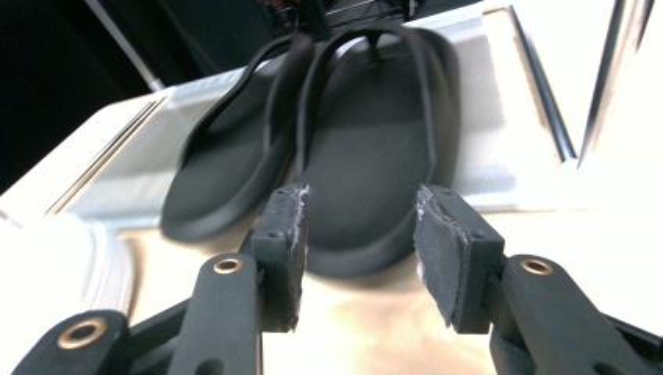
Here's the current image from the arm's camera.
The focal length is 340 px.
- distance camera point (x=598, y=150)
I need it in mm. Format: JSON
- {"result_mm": 142}
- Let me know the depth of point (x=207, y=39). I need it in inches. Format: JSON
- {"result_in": 61.9}
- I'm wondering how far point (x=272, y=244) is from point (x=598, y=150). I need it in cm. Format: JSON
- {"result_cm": 14.5}
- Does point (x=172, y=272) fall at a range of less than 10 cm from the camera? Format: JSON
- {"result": false}
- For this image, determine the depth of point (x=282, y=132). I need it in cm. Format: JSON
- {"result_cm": 24.5}
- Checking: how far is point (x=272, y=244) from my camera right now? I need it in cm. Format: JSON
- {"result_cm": 7.2}
